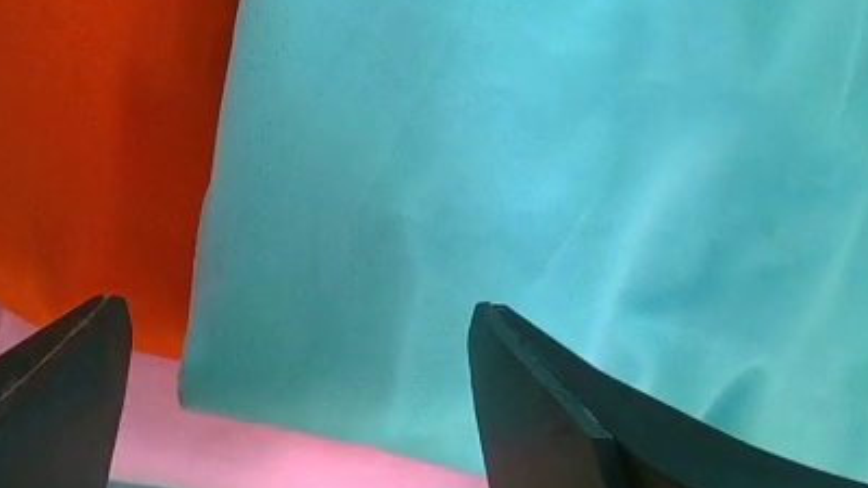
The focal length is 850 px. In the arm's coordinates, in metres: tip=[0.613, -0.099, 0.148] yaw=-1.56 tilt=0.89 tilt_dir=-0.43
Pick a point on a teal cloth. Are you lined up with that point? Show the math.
Teal cloth: at (617, 42)
Going straight down, the gripper lands at: (252, 298)
Offset right in the image ≈ 0.092 m
Offset up in the image ≈ 0.054 m
Image right, in the arm's axes = (cos(yaw), sin(yaw)) = (cos(-1.56), sin(-1.56)) = (0.011, -1.000)
Image up, in the arm's axes = (-sin(yaw), cos(yaw)) = (1.000, 0.011)
Move = offset right × image right + offset up × image up = 0.092 × (0.011, -1.000) + 0.054 × (1.000, 0.011) = (0.055, -0.091) m
Target = tip + move = (0.613, -0.099) + (0.055, -0.091) = (0.668, -0.190) m
Length of the move = √(0.055² + (-0.091)²) = 0.106 m
Lined up (within 0.02 m)? 0.106 ≥ 0.02, so no
